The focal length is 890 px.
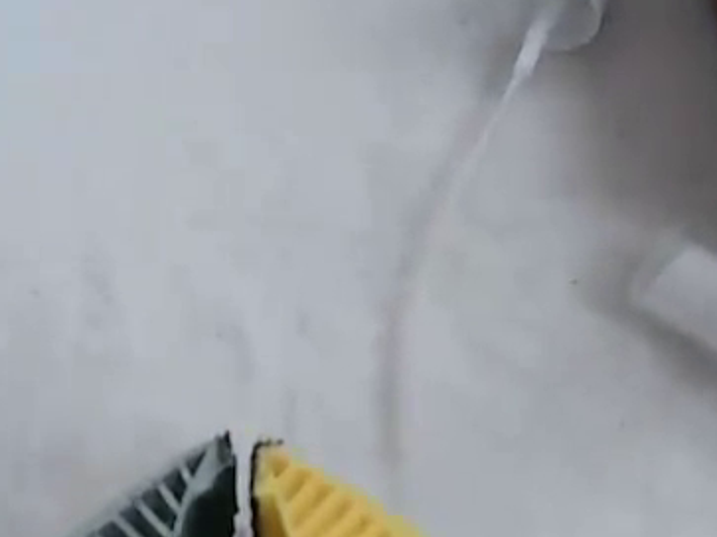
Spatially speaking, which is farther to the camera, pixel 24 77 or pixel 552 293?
pixel 24 77

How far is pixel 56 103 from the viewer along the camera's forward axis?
237 millimetres

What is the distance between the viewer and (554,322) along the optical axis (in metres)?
0.18

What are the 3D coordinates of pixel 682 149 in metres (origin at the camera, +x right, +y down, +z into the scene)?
(0.066, -0.024, 0.189)

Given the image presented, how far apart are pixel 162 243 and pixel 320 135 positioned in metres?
0.04

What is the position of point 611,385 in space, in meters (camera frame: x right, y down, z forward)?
(0.047, 0.022, 0.171)

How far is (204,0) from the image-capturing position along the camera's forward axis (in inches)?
9.47

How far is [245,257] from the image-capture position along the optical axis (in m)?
0.20

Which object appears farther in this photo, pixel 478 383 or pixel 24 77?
pixel 24 77

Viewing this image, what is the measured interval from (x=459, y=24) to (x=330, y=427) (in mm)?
102

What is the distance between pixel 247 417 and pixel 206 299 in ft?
0.10

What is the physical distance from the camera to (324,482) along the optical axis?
123 mm

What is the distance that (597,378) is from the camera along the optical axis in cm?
17.2

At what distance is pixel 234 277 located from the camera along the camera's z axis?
200mm

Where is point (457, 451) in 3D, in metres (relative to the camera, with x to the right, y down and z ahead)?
(0.019, 0.035, 0.172)

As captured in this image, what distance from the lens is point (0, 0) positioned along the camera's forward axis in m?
0.26

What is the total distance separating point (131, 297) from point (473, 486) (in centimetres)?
8.9

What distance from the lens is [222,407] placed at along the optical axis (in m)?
0.19

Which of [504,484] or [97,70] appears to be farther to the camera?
[97,70]

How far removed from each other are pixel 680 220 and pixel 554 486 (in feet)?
0.20
